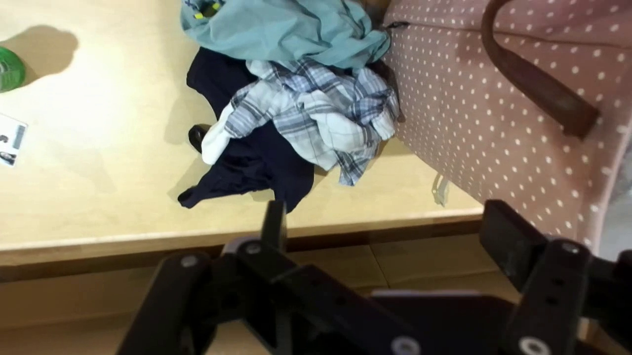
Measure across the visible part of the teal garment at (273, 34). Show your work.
True size: about 29.7 cm
Edge pixels: (187, 34), (386, 34)
Size in pixels = 386 - 187 = 199 px
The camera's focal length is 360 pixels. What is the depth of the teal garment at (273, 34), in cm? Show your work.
Depth = focal length * true size / size in pixels = 360 * 29.7 / 199 = 53.7 cm
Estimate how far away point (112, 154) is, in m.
0.64
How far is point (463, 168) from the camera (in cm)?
41.7
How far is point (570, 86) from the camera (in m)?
0.25
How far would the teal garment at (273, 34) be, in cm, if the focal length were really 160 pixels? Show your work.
Depth = focal length * true size / size in pixels = 160 * 29.7 / 199 = 23.9 cm
